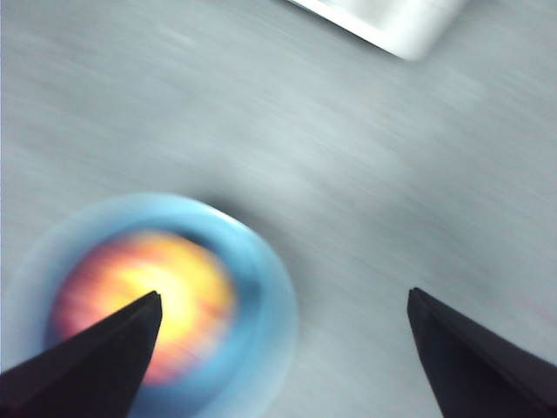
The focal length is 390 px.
point column 493, row 329 depth ... 10 inches
closer: the apple @ column 181, row 300 or point column 128, row 307 ... point column 128, row 307
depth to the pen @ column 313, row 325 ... not visible
